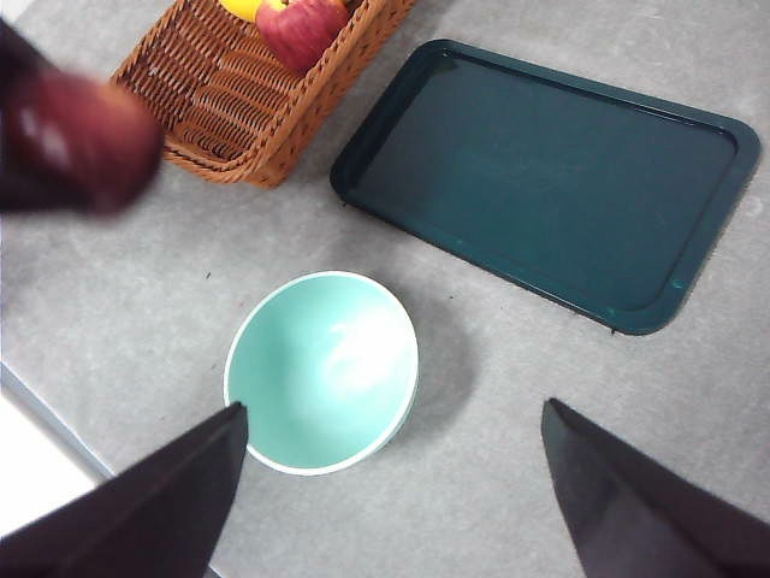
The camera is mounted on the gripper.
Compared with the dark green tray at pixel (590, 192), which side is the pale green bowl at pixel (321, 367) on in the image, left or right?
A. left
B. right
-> A
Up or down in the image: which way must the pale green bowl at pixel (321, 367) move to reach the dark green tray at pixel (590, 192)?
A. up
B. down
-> A
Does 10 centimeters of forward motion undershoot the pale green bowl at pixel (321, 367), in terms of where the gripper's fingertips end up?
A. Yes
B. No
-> A
